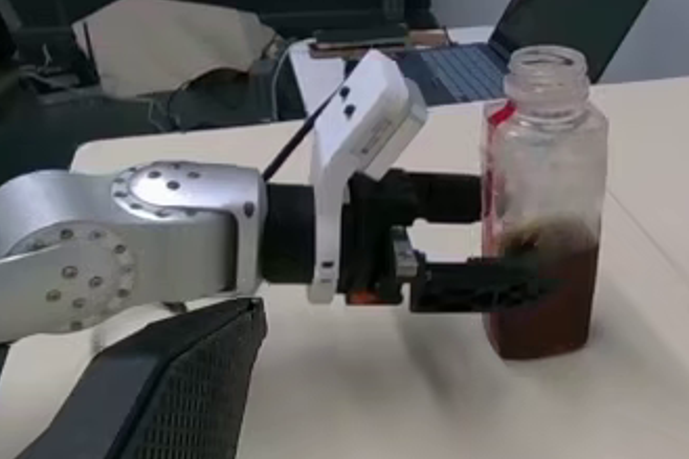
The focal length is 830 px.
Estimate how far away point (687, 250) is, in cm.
54.4
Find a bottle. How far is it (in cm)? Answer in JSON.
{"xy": [543, 149], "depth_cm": 39.0}
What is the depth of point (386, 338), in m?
0.456
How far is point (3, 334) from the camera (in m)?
0.326
